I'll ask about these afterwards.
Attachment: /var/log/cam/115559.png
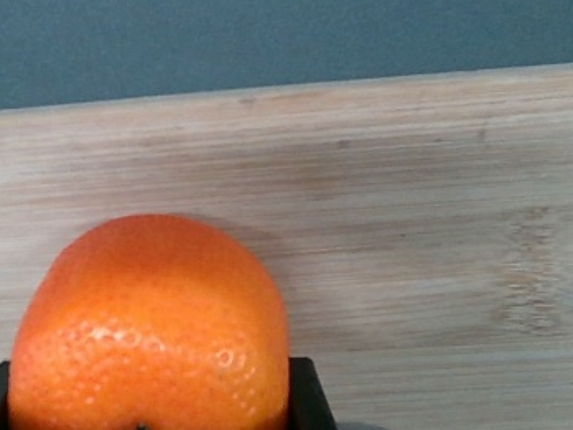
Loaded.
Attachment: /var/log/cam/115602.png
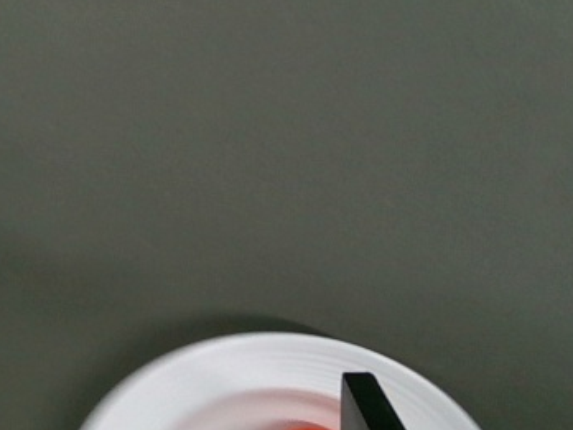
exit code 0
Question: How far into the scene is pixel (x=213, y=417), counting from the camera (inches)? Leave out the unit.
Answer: 12.7

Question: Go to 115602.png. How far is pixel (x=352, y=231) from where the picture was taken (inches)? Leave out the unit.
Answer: 12.7

